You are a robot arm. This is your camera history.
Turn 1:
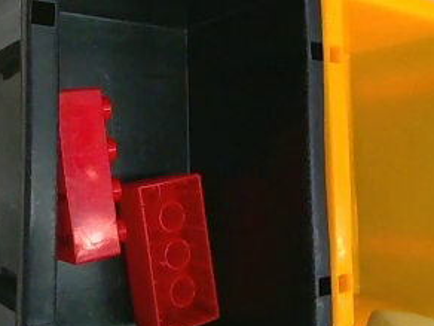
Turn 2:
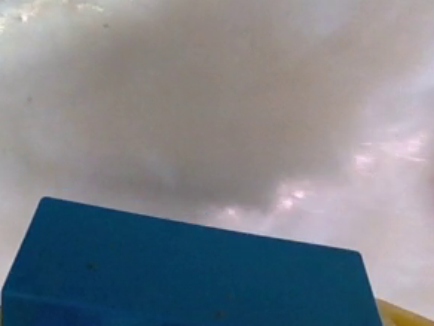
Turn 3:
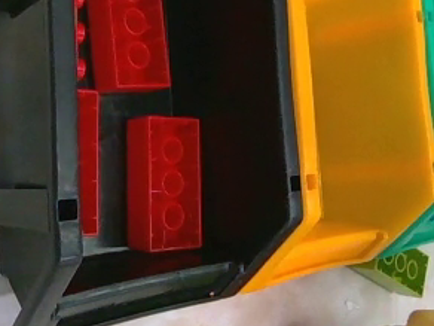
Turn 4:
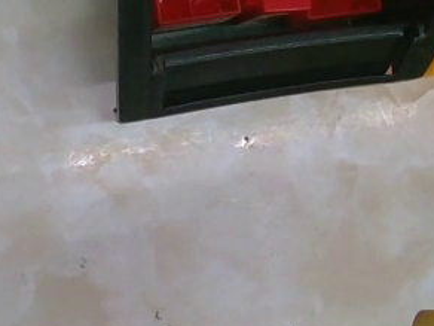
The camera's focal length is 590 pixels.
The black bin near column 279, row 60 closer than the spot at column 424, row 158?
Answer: yes
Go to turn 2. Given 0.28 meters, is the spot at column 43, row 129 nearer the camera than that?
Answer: yes
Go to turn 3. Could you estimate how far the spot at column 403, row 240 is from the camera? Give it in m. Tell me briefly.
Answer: The depth is 0.370 meters.
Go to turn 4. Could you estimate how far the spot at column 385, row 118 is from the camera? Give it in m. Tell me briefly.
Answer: Its depth is about 0.262 meters.
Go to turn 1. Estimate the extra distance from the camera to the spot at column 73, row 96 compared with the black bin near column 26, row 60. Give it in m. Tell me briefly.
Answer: Around 0.054 meters deeper.
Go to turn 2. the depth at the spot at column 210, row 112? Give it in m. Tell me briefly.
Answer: About 0.113 meters from the camera.
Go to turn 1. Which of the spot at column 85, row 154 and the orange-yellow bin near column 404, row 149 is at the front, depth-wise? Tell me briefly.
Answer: Going with the spot at column 85, row 154.
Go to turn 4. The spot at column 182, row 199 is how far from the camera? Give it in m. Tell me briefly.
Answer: Somewhere near 0.236 meters.
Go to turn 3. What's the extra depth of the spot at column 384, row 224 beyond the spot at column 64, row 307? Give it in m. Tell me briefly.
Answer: The gap is 0.143 meters.
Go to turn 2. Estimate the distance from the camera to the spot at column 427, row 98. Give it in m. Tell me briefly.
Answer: It's 0.112 meters away.
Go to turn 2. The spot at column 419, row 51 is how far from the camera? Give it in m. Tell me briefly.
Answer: 0.108 meters or so.
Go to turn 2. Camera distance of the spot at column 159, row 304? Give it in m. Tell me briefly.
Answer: It's roughly 0.075 meters from the lens.
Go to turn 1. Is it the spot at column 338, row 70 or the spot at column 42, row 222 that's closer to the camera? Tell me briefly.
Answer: The spot at column 42, row 222, I think.
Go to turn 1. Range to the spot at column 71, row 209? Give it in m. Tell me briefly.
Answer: Looks like 0.210 meters.
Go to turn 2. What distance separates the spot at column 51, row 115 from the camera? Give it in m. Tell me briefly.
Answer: Depth: 0.113 meters.
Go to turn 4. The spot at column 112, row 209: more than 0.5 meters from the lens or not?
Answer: no
